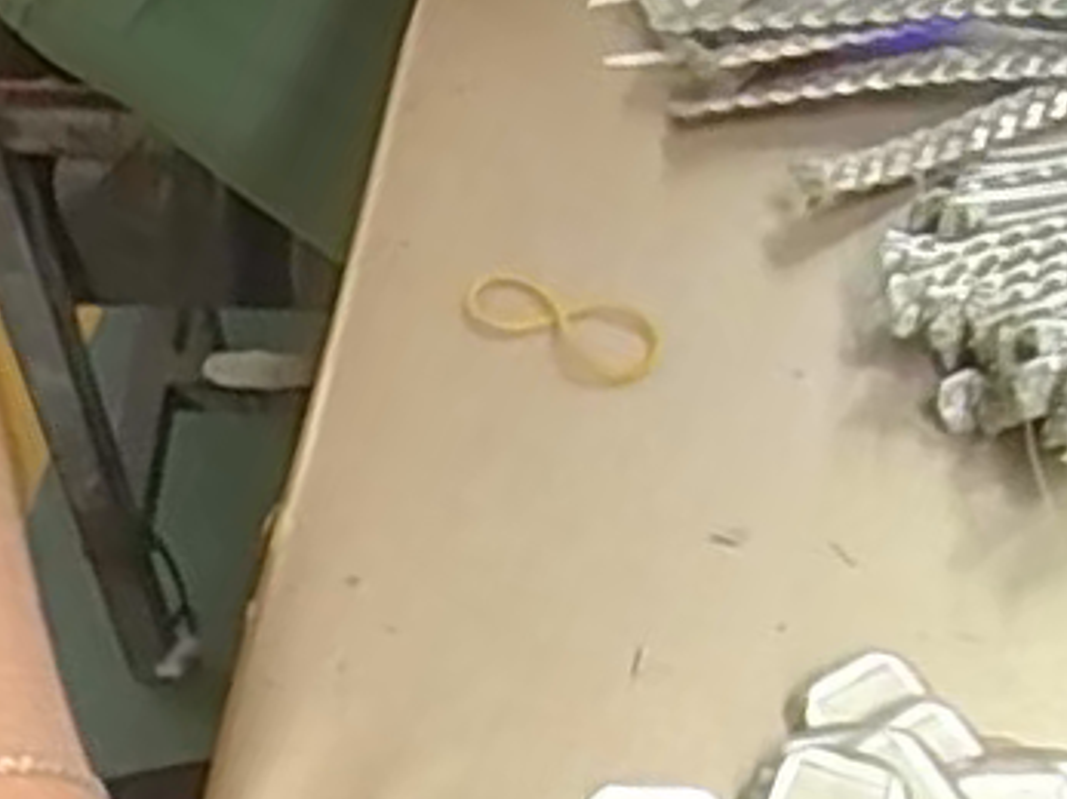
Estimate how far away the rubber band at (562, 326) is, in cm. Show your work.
Opposite edges: (461, 306), (657, 361)
Physical span ≈ 5.0 cm
Span in pixels = sqrt((657 - 461)^2 + (361 - 306)^2) = 204 px
Focal length ≈ 1730 px
Depth = focal length * physical span / span in pixels = 1730 * 5.0 / 204 = 42.4 cm
